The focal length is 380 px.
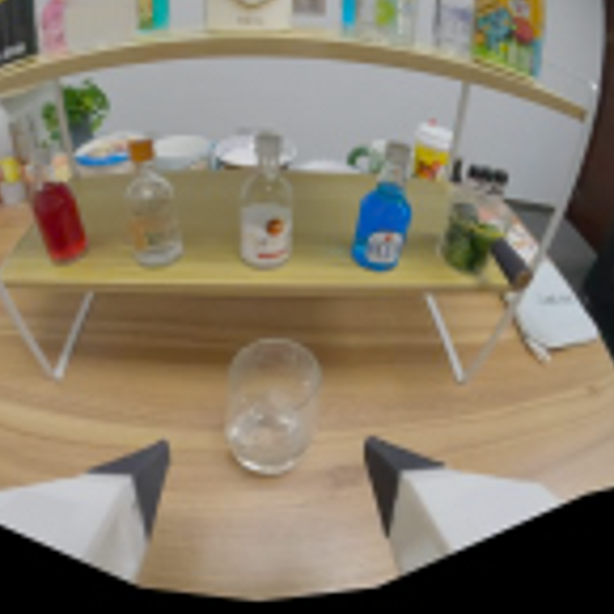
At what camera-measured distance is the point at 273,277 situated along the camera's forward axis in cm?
27.5

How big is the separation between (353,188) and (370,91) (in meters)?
1.772

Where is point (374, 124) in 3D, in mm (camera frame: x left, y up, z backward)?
(-418, 1031, -1929)

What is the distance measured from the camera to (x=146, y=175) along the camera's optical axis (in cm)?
22.8

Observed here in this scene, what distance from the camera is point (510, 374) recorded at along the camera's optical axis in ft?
1.407

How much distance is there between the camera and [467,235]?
0.277 m

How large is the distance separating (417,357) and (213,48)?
1.285 feet

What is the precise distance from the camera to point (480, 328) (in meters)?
0.483

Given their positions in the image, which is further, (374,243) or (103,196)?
(103,196)

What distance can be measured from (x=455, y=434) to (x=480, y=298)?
0.241 m

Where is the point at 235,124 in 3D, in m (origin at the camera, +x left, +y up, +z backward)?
(0.381, 1.008, -1.849)

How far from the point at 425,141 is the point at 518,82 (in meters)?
0.520

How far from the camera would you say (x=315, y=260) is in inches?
11.60

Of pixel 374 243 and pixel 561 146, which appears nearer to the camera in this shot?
pixel 374 243

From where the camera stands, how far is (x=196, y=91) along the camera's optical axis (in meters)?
1.675

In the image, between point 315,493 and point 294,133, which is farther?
point 294,133

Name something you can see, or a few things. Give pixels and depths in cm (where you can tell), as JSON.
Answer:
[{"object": "dark green jar", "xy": [467, 235], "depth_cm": 27.7}, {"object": "red label", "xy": [268, 256], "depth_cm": 27.1}, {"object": "clear glass bottle", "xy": [154, 218]}, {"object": "clear glass cup", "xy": [273, 404]}, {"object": "yellow can", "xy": [510, 10], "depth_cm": 14.7}, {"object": "wooden table", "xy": [40, 395], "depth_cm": 33.2}]

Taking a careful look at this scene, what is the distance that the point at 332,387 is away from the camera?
1.313ft
